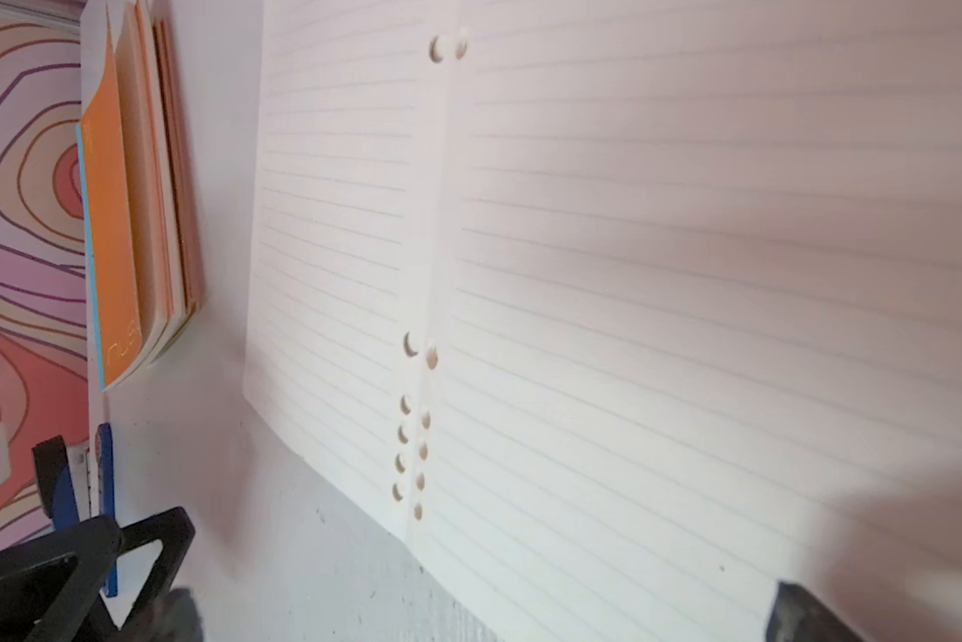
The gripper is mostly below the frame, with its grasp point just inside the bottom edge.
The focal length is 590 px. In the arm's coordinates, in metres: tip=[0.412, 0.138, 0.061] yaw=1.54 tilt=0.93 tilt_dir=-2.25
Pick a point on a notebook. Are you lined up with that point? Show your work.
Notebook: at (762, 83)
Spot straight below the gripper: (654, 547)
Offset right in the image: about 0.025 m
Offset up in the image: about 0.088 m
Image right, in the arm's axes = (cos(yaw), sin(yaw)) = (cos(1.54), sin(1.54)) = (0.031, 1.000)
Image up, in the arm's axes = (-sin(yaw), cos(yaw)) = (-1.000, 0.031)
Move = offset right * image right + offset up * image up = 0.025 * (0.031, 1.000) + 0.088 * (-1.000, 0.031) = (-0.087, 0.028) m
Goal = tip + move = (0.412, 0.138) + (-0.087, 0.028) = (0.325, 0.166) m
Distance to move = sqrt((-0.087)^2 + 0.028^2) = 0.091 m
Lined up (within 0.02 m)? 0.091 >= 0.02, so no
